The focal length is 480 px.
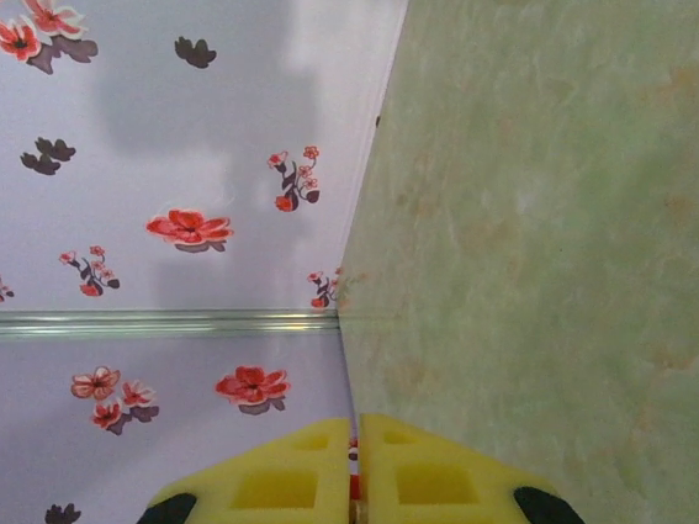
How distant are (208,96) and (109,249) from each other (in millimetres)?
300

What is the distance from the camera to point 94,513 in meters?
0.633

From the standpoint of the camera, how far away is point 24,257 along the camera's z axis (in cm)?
68.4

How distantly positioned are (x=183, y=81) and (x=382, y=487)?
54.8cm

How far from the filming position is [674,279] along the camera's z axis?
19.5 centimetres

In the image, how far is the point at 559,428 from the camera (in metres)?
0.264

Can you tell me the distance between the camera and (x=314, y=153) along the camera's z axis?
624 millimetres

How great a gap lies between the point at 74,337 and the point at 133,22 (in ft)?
1.743

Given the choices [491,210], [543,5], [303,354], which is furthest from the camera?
[303,354]

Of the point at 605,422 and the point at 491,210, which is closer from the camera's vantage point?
the point at 605,422

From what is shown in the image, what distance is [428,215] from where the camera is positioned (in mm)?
442

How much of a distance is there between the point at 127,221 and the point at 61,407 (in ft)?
0.991

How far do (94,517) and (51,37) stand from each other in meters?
0.586

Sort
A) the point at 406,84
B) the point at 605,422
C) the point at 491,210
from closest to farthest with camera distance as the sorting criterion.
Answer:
the point at 605,422 → the point at 491,210 → the point at 406,84

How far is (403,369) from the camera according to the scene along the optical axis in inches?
19.71

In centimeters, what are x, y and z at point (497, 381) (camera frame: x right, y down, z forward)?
(10.0, 8.1, 32.6)

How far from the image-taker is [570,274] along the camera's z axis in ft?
0.841

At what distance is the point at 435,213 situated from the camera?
16.77 inches

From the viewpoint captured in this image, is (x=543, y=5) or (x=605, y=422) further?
(x=543, y=5)

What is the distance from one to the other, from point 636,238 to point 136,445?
709 millimetres

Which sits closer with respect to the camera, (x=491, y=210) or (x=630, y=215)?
(x=630, y=215)

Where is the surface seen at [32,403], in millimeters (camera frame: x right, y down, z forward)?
(-470, 210, 706)

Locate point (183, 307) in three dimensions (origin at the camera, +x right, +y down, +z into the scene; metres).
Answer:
(-0.285, 0.078, 0.820)
